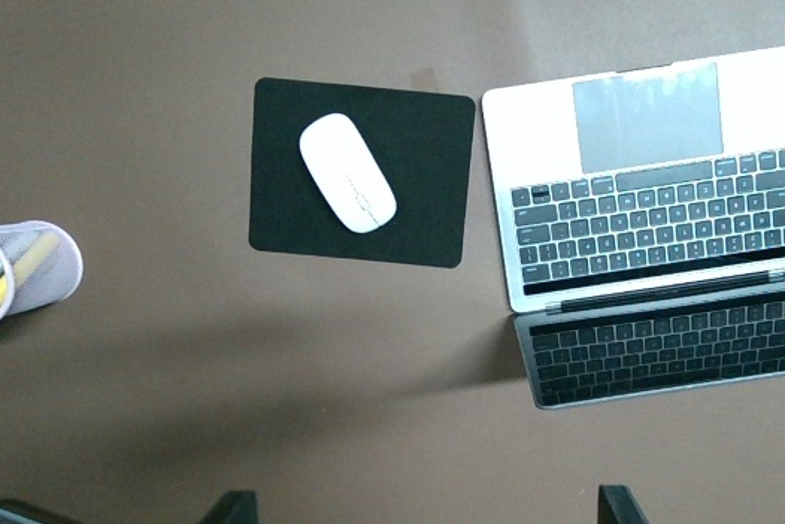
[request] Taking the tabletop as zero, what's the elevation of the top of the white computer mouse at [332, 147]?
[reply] about 0.023 m
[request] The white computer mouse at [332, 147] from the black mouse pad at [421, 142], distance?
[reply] about 0.082 m
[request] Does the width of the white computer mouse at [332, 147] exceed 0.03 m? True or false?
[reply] true
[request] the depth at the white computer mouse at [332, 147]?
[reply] about 0.524 m
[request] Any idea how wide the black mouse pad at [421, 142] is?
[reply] about 0.205 m
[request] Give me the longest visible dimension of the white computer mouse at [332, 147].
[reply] about 0.110 m
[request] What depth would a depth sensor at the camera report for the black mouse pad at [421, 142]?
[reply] about 0.543 m
